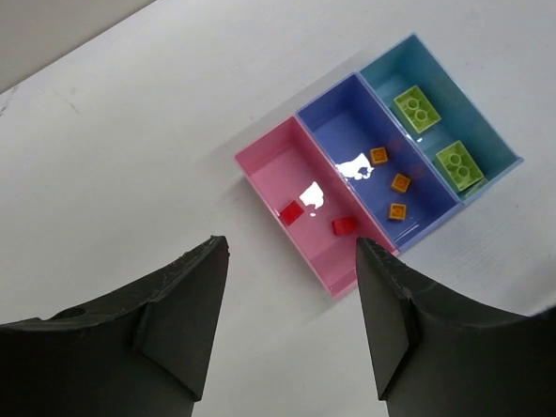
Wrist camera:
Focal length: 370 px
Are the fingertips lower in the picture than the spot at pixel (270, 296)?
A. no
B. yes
A.
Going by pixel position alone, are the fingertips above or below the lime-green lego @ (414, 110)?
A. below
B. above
A.
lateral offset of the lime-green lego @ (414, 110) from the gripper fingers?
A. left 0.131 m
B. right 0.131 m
B.
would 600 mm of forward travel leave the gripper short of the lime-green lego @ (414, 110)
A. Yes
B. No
B.
